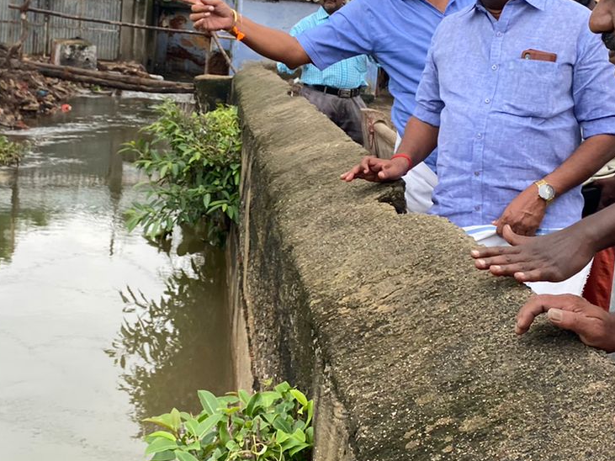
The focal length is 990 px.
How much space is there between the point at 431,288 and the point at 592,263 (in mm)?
1398

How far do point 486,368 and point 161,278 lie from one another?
5265mm

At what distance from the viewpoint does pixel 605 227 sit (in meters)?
2.14

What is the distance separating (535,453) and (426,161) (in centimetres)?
232

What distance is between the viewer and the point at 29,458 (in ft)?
13.4

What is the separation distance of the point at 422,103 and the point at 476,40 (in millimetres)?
323

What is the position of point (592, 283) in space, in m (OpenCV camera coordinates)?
(0.97, 0.18, 3.45)

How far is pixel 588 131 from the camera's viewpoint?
3020 mm

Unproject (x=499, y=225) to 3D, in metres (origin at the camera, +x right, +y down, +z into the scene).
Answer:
(0.52, -0.02, 2.74)

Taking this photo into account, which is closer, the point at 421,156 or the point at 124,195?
the point at 421,156

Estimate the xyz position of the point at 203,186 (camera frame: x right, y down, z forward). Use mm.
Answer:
(-764, -326, 7202)

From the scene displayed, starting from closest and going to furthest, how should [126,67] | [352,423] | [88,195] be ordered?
1. [352,423]
2. [88,195]
3. [126,67]

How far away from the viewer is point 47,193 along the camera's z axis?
30.3 ft

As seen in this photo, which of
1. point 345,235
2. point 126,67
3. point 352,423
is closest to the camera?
point 352,423

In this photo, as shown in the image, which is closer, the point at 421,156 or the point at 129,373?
the point at 421,156

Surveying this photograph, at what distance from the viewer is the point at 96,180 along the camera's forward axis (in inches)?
396

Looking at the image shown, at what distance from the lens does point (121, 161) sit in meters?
11.2

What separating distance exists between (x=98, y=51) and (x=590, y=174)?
67.7 ft

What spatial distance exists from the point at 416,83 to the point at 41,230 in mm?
4675

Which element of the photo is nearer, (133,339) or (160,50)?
(133,339)

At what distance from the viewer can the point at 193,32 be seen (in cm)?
1995

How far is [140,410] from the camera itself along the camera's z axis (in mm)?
4716

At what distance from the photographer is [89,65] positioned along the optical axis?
20305mm
